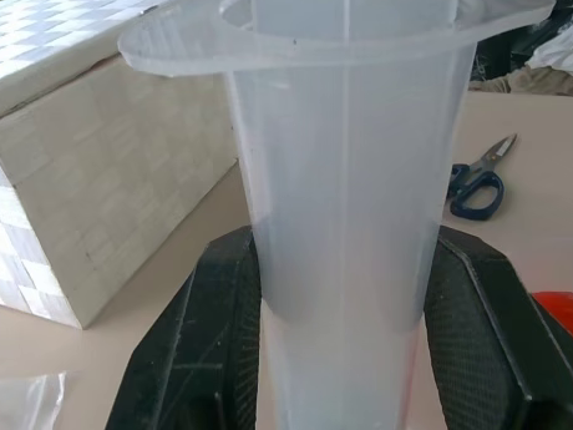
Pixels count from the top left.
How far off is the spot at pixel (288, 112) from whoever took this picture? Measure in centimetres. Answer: Estimated at 6.9 centimetres.
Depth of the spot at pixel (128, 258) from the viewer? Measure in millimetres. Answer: The spot at pixel (128, 258) sits about 370 millimetres away.
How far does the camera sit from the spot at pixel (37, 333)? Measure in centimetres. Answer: It's 35.8 centimetres away.
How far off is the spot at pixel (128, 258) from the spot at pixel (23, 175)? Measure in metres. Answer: 0.110 metres
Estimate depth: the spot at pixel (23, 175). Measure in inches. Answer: Looks like 11.1 inches.
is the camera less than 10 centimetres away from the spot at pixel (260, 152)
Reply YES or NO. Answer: YES
